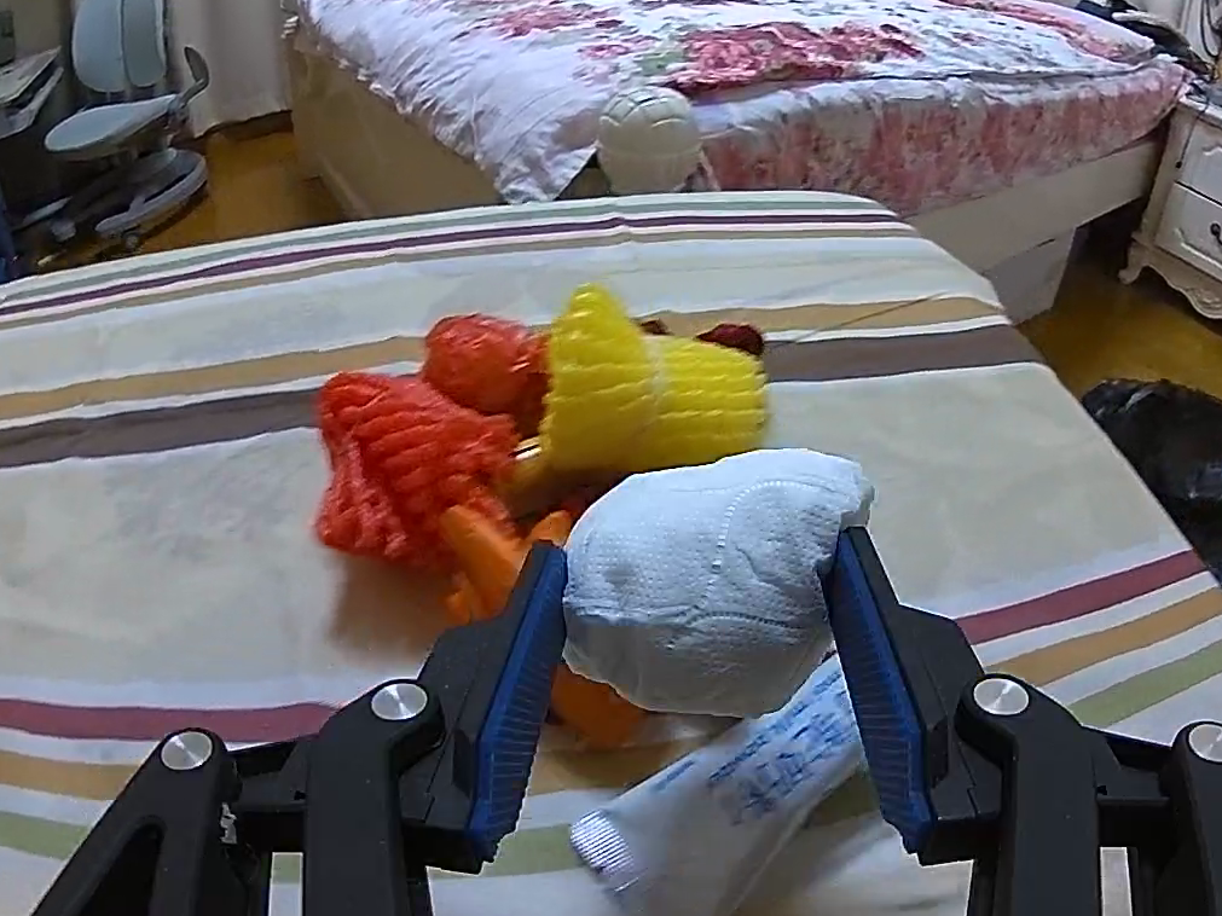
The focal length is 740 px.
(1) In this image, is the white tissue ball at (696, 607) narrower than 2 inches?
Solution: Yes.
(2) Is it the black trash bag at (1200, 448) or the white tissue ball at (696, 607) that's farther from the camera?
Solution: It would be the black trash bag.
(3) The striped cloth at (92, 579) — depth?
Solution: That's 7.5 inches.
